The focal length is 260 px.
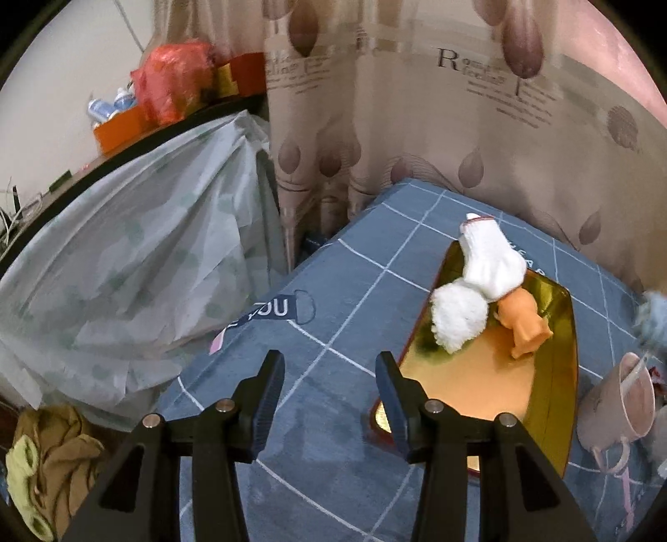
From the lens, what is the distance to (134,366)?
522 millimetres

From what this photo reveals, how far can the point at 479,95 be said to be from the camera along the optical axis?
28.9cm

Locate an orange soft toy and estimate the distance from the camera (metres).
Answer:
(525, 321), 0.202 metres

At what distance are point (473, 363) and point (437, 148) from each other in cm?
41.2

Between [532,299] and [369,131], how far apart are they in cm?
41.0

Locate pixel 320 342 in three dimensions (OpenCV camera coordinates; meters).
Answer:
(-0.008, 0.054, 0.250)

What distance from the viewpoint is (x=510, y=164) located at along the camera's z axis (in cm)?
34.1

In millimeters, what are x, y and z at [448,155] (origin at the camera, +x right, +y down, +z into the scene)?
(235, -260, 415)

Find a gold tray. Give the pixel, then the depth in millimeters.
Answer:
(480, 388), 201 millimeters

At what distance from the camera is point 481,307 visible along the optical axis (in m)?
0.211

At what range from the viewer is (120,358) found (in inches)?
19.14

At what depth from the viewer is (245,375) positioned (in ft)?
0.728

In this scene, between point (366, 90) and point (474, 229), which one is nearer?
point (474, 229)

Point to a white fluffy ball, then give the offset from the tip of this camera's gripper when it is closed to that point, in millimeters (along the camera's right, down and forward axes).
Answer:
[459, 319], offset (120, -5, 82)

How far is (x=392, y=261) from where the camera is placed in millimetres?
321

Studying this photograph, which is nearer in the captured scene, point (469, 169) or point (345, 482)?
point (345, 482)

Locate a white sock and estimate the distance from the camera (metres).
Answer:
(490,261), 0.222 metres

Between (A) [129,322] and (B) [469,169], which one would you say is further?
(A) [129,322]

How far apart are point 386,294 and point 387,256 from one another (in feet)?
0.209

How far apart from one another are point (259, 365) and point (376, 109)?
0.471 meters

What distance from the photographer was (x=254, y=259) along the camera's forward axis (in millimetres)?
731

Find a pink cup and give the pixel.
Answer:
[621,411]
